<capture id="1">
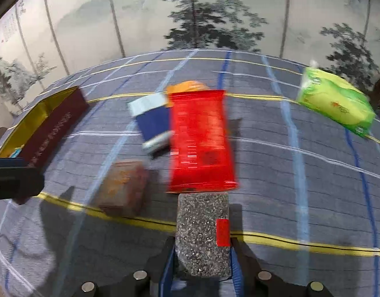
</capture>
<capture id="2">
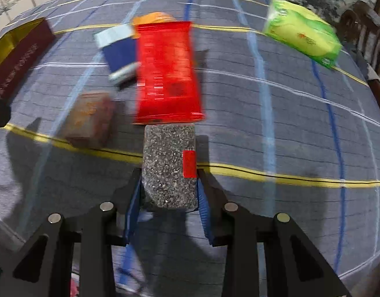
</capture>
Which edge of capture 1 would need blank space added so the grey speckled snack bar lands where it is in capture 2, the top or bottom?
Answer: Bottom
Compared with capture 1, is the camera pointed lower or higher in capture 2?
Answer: Lower
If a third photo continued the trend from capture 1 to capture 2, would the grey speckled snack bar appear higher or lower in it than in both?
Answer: Higher
